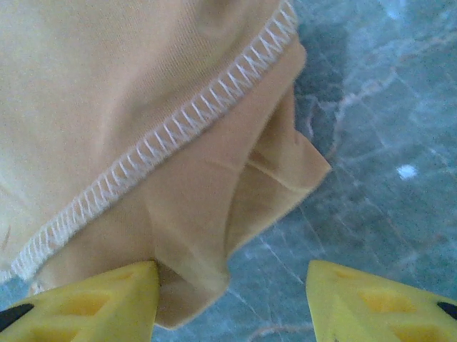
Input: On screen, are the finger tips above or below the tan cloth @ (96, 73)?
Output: In the image, the finger tips are below the tan cloth @ (96, 73).
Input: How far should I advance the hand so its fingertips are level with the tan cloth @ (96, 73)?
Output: Roughly 25 mm ahead of the tips.
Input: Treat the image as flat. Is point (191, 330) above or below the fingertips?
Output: Point (191, 330) appears below the fingertips in the image.
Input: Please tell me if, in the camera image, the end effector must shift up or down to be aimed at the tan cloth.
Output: Go up to aim at the tan cloth.
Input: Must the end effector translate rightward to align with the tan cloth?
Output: no
